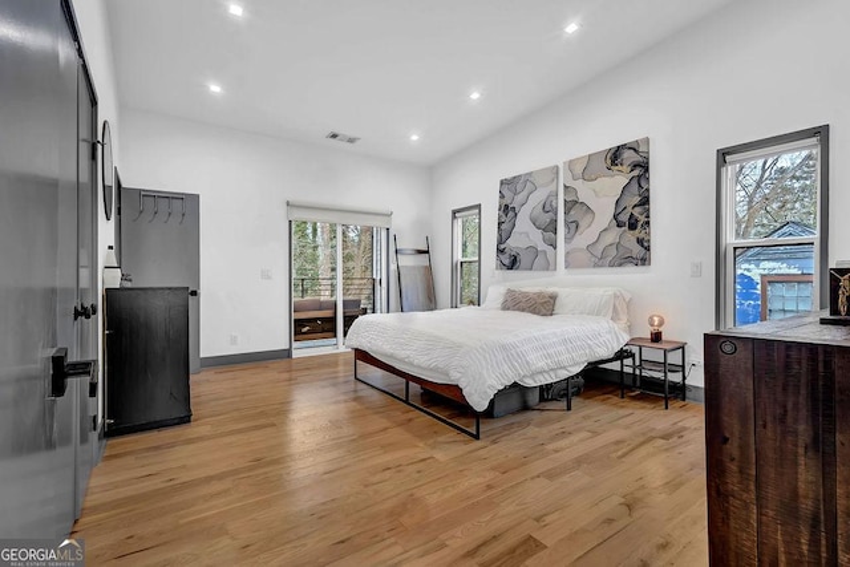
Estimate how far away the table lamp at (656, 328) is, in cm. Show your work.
Endpoints: (656, 314), (656, 342)
Actual size ≈ 26.2 cm
Size in the image = 342 − 314 = 28 px
Focal length ≈ 400 px
Distance = focal length × actual size ÷ size in the image = 400 × 26.2 ÷ 28 = 374.3 cm
